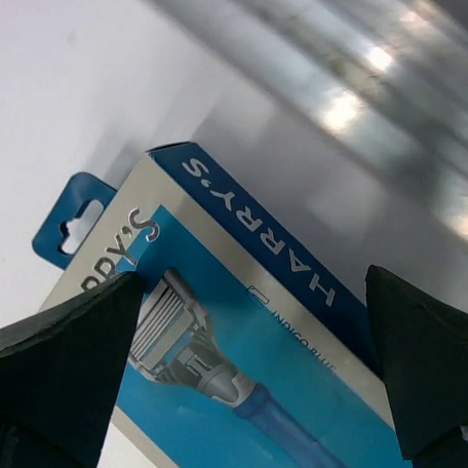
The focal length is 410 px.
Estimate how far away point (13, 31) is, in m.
0.177
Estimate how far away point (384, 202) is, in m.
0.150
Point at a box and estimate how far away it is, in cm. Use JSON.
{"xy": [251, 365], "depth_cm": 14.3}
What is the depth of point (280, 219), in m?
0.164
